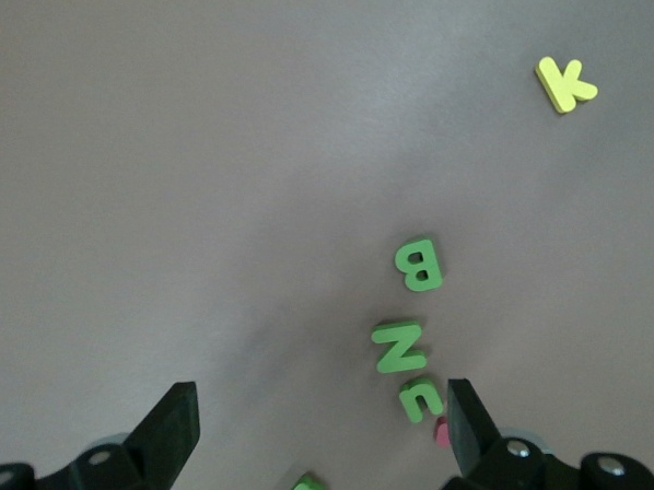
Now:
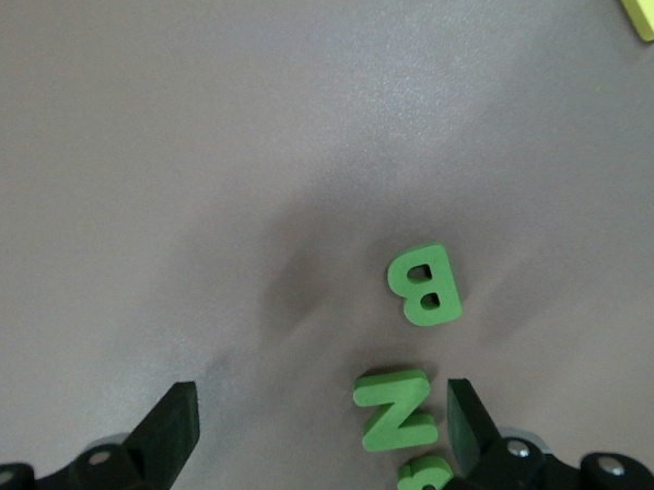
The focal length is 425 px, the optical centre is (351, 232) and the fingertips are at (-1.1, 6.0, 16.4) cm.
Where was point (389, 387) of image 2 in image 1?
[394, 330]
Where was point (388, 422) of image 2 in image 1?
[394, 354]
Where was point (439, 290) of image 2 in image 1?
[427, 268]
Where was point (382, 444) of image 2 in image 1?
[389, 368]
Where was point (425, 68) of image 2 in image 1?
[420, 125]
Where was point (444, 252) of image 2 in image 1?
[431, 244]
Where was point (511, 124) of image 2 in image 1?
[475, 163]
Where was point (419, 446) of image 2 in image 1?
[414, 370]
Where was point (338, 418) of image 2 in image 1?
[360, 351]
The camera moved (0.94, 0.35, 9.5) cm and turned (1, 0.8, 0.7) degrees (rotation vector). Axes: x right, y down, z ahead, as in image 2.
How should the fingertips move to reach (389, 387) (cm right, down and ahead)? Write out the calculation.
Match in image 1: (394, 330)
Lens distortion: small
Without the rotation = (394, 330) rotated by (-1, -0.8, -0.7) degrees = (389, 337)
Shift in y = 337 − 387 = -50 px
Pixels from centre = 337 − 232 = 105 px
Depth = (focal length × move down − pixels from centre × move ahead) ÷ shift = (425 × 0.35 − 105 × 9.5) ÷ (-50) = (148.75 − 997.5) ÷ (-50) = -848.75 ÷ (-50) = 17.0 cm
Right of the camera = (x − centre x) × depth ÷ focal length = (389 − 351) × 17.0 ÷ 425 = 1.5 cm
Down from the camera = (y − centre y) × depth ÷ focal length = (387 − 232) × 17.0 ÷ 425 = 6.2 cm
From the fingertips = (right, down, depth) − fingertips = (1.5, 6.2, 17.0) − (-1.1, 6.0, 16.4) = (2.6, 0.2, 0.6) cm
Between the fingers? maybe
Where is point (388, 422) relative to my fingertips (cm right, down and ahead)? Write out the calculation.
Match in image 1: (394, 354)
Lens distortion: small
Without the rotation = (394, 354) rotated by (-1, -0.8, -0.7) degrees = (390, 361)
Shift in y = 361 − 422 = -61 px
Pixels from centre = 361 − 232 = 129 px
Depth = (focal length × move down − pixels from centre × move ahead) ÷ shift = (425 × 0.35 − 129 × 9.5) ÷ (-61) = (148.75 − 1225.5) ÷ (-61) = -1076.75 ÷ (-61) = 17.7 cm
Right of the camera = (x − centre x) × depth ÷ focal length = (388 − 351) × 17.7 ÷ 425 = 1.5 cm
Down from the camera = (y − centre y) × depth ÷ focal length = (422 − 232) × 17.7 ÷ 425 = 7.9 cm
From the fingertips = (right, down, depth) − fingertips = (1.5, 7.9, 17.7) − (-1.1, 6.0, 16.4) = (2.6, 1.9, 1.3) cm
Between the fingers? no
